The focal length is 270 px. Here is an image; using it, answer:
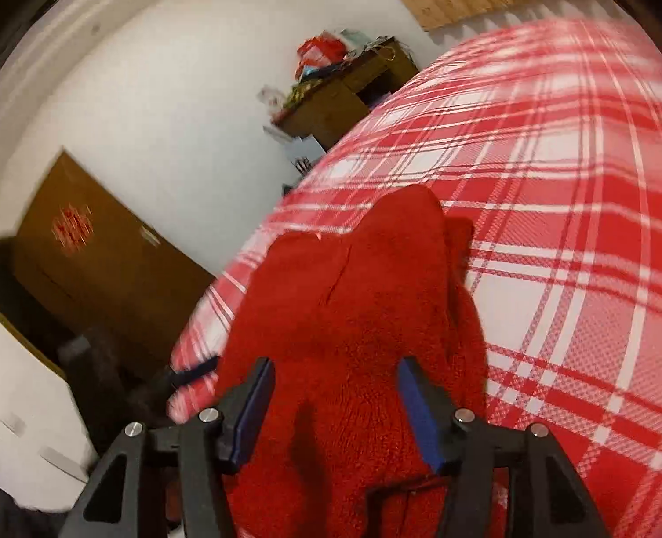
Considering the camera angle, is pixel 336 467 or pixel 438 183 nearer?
pixel 336 467

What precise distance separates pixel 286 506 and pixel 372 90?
223.9 centimetres

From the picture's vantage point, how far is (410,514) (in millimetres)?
69

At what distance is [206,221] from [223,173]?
35.7cm

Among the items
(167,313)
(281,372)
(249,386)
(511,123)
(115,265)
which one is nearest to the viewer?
(249,386)

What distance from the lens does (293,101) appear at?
1.432 metres

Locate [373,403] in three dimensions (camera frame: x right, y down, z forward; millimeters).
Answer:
(18, 57, 103)

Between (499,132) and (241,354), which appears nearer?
(241,354)

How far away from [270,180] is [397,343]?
6.457 feet

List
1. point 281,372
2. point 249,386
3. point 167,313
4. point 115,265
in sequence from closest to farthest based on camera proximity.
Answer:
point 249,386 < point 281,372 < point 115,265 < point 167,313

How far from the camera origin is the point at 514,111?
0.196 metres

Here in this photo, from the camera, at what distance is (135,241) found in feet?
4.563

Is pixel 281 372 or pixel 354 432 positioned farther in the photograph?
pixel 281 372

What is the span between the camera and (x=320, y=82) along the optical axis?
1367 mm

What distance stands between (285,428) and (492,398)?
0.094 m

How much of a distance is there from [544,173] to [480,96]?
0.218 metres

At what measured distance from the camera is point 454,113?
0.277 m

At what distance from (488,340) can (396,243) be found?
0.080 m

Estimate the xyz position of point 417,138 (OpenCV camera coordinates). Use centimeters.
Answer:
(10.6, -16.4, 29.5)

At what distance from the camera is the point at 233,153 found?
171.9cm

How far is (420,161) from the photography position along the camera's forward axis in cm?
25.3

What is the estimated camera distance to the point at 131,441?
0.050m

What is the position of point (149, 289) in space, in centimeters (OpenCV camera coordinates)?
(-118.8, 11.1, 148.0)
